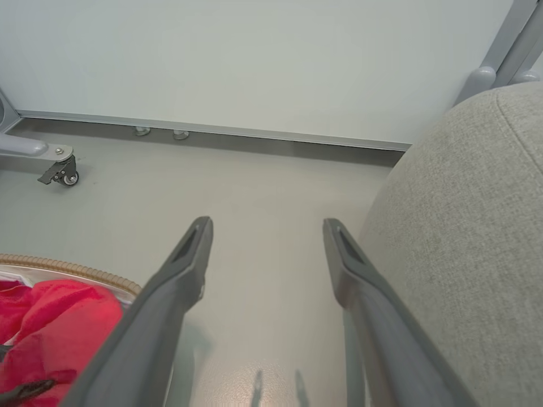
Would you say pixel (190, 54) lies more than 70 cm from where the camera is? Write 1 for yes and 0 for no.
0
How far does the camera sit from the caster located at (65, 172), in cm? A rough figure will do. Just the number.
54
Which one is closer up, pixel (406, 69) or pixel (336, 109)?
pixel (406, 69)
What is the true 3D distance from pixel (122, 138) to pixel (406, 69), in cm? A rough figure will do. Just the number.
63
